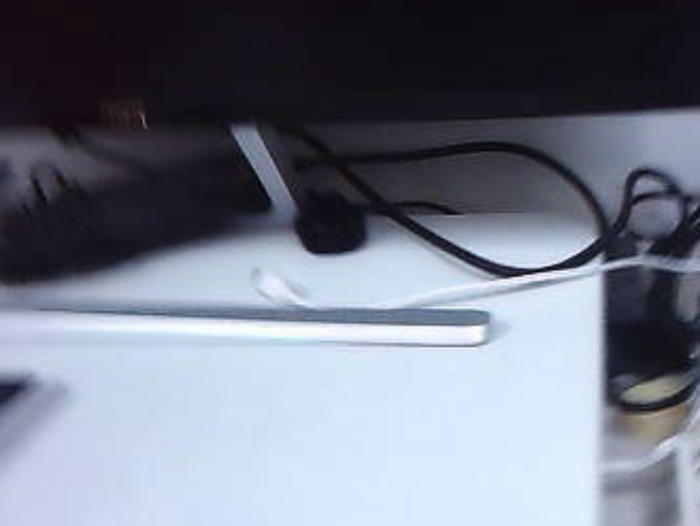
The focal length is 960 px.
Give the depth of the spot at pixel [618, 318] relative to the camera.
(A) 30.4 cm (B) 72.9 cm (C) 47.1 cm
(C)
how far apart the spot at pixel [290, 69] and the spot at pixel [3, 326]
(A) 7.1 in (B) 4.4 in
(A)
